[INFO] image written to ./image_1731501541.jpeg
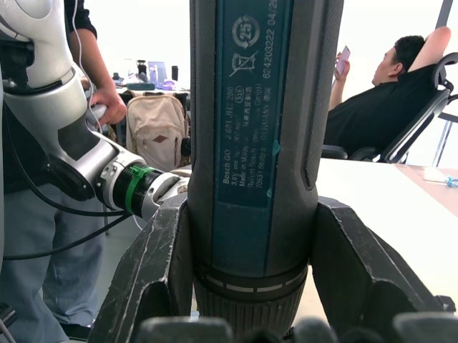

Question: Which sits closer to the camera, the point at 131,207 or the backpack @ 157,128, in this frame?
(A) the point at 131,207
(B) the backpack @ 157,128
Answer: A

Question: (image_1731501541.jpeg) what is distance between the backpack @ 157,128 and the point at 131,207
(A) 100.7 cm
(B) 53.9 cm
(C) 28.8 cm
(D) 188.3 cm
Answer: A

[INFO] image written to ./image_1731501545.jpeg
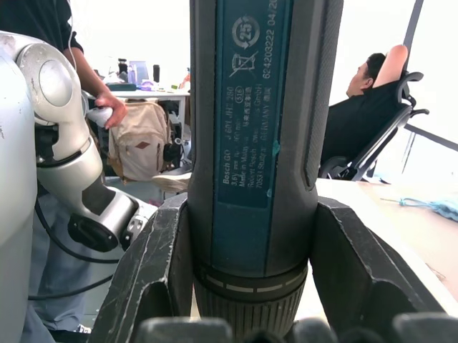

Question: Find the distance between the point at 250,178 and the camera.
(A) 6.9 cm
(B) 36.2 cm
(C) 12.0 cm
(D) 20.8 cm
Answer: A

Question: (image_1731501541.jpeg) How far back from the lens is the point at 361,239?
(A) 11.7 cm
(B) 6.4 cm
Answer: B

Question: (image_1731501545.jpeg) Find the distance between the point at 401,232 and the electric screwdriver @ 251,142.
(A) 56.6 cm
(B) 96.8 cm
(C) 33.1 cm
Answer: A

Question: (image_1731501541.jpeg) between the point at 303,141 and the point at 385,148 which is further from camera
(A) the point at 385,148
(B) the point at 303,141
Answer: A

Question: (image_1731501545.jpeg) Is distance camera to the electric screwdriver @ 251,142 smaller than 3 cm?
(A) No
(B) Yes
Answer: A

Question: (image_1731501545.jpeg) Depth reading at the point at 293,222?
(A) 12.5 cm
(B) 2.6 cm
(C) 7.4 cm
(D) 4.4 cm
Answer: C

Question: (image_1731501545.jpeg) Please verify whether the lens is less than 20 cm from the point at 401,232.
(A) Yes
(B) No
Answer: B

